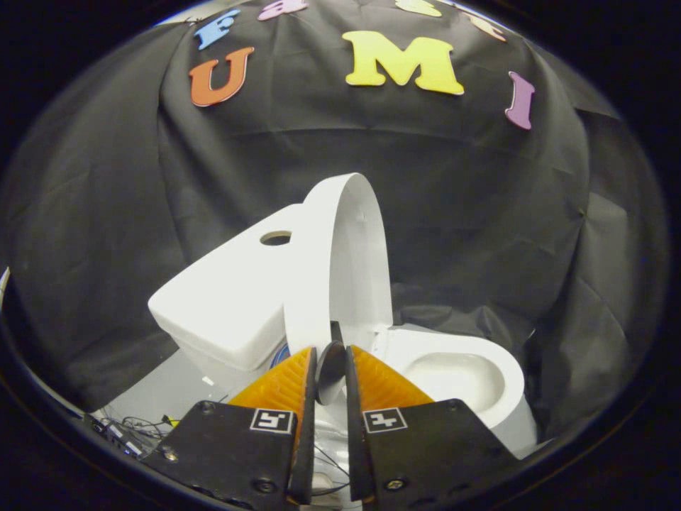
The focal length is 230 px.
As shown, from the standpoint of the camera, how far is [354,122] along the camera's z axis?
2.198 ft

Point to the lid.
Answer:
(334, 270)

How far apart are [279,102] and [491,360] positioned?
117.1 centimetres

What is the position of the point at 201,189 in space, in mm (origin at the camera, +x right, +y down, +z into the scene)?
(-657, -362, 895)

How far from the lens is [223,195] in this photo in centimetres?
90.6

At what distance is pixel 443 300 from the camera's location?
42.21 inches

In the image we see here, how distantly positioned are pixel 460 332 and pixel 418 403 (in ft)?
3.86

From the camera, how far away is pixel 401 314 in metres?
1.13

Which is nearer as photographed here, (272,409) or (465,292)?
(272,409)

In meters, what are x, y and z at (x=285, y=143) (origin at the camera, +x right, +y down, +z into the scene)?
(-0.207, -0.496, 0.758)

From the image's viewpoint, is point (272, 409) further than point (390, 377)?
No

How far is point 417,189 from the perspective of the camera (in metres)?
0.80

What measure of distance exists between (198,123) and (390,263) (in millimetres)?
1176

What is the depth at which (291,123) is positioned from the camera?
70.2 cm

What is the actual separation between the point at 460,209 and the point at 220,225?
1.08 m

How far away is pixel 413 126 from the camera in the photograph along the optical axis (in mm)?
636

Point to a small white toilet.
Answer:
[462, 369]

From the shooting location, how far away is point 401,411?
6.5 centimetres

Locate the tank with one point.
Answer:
[228, 298]

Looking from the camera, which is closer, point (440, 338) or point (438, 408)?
point (438, 408)
